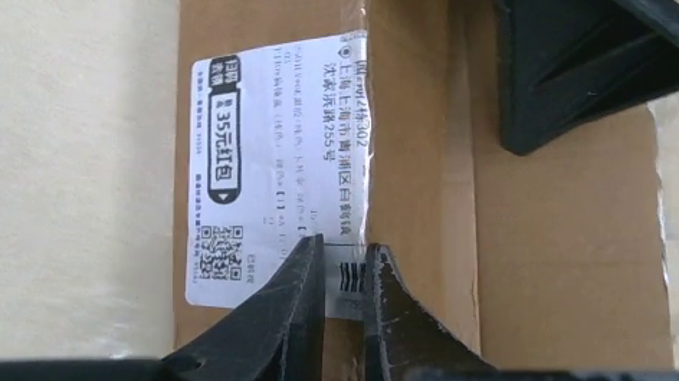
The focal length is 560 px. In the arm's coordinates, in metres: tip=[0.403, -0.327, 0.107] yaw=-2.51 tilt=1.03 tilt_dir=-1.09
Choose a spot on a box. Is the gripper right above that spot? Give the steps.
Box: pixel (532, 253)
Going straight down, the gripper lands at: (301, 254)
Error right in the picture ≈ 0.075 m
Error up in the picture ≈ 0.001 m
Picture right, in the arm's axes = (cos(yaw), sin(yaw)) = (cos(-2.51), sin(-2.51)) = (-0.807, -0.590)
Picture up, in the arm's axes = (-sin(yaw), cos(yaw)) = (0.590, -0.807)
Move = error right * picture right + error up * picture up = 0.075 * (-0.807, -0.590) + 0.001 * (0.590, -0.807) = (-0.060, -0.045) m
Goal = tip + move = (0.403, -0.327) + (-0.060, -0.045) = (0.343, -0.372) m
Length of the move = sqrt((-0.060)^2 + (-0.045)^2) = 0.075 m
Lined up (within 0.02 m)? 0.075 >= 0.02, so no
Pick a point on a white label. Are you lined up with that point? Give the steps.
White label: pixel (279, 148)
Going straight down, the gripper lands at: (301, 254)
Error right in the picture ≈ -0.017 m
Error up in the picture ≈ 0.030 m
Picture right, in the arm's axes = (cos(yaw), sin(yaw)) = (cos(-2.51), sin(-2.51)) = (-0.807, -0.590)
Picture up, in the arm's axes = (-sin(yaw), cos(yaw)) = (0.590, -0.807)
Move = error right * picture right + error up * picture up = -0.017 * (-0.807, -0.590) + 0.030 * (0.590, -0.807) = (0.031, -0.014) m
Goal = tip + move = (0.403, -0.327) + (0.031, -0.014) = (0.434, -0.341) m
Length of the move = sqrt(0.031^2 + (-0.014)^2) = 0.034 m
Lined up (within 0.02 m)? 0.034 >= 0.02, so no
